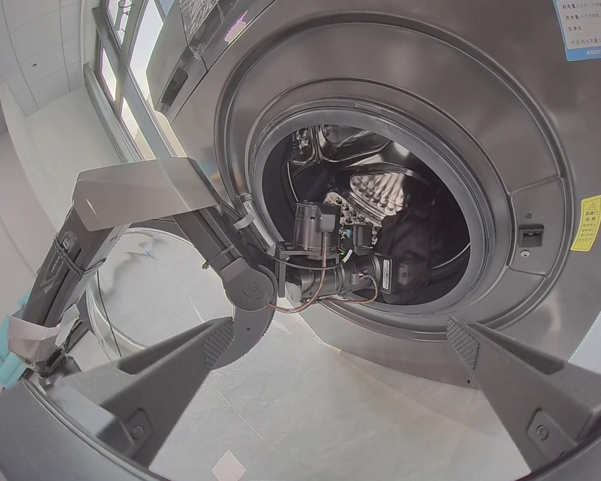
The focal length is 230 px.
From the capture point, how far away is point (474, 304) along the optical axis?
0.229 m

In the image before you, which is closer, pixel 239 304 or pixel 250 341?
pixel 239 304

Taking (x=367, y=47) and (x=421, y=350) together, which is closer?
(x=367, y=47)

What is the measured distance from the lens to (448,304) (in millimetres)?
254

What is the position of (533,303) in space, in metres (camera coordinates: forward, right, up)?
(0.167, 0.240, -0.079)

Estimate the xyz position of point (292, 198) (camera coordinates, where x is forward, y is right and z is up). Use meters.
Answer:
(0.410, -0.015, 0.076)

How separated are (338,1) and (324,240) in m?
0.235

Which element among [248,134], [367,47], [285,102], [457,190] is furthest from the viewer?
[248,134]

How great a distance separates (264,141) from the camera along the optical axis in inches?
10.04

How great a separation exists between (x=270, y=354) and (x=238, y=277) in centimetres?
64.1

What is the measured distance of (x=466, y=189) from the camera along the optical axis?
0.494 feet

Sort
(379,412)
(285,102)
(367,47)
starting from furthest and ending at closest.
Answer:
(379,412) → (285,102) → (367,47)

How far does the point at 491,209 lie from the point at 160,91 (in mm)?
475

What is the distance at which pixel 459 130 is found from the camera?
12.6 cm

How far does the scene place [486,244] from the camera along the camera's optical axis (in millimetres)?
169

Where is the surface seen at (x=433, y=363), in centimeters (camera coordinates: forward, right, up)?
(38.7, 25.3, -25.6)

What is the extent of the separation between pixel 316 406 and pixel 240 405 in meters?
0.266

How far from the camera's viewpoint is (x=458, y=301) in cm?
24.0

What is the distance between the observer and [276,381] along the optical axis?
2.267 feet

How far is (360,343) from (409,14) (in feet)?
1.920

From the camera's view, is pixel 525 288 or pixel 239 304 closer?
pixel 525 288

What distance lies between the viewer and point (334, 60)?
14.3 centimetres

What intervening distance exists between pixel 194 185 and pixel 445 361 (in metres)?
0.491
